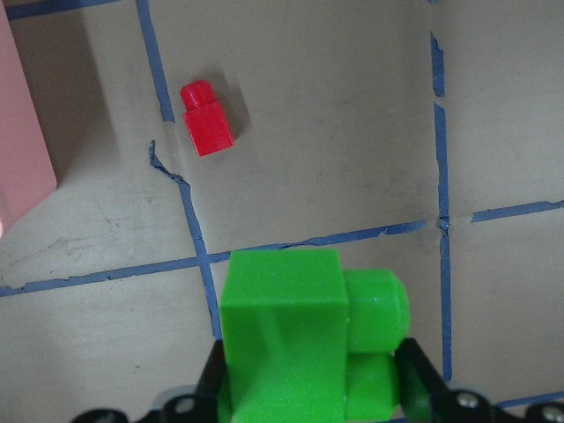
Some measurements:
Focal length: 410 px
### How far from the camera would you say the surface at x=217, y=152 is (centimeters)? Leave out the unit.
36.9

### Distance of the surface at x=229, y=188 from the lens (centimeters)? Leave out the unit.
37.9

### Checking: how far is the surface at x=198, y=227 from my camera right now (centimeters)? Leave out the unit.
39.0

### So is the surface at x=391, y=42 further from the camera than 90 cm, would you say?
No.

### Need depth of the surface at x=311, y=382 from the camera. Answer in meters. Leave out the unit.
0.131

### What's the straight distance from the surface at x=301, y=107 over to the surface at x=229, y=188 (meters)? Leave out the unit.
0.098

